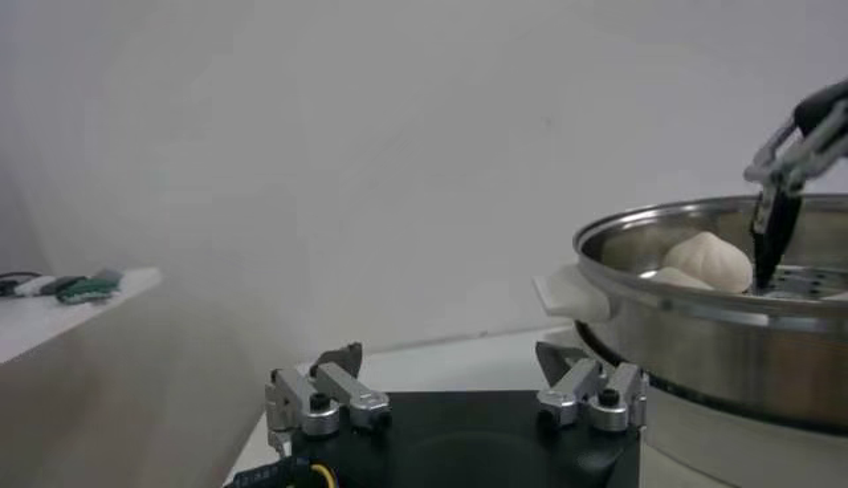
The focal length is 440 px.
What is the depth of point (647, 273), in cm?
43.9
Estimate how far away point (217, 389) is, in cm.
73.0
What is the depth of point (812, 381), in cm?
21.9
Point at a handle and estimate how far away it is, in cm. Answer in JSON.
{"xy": [573, 299], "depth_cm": 32.2}
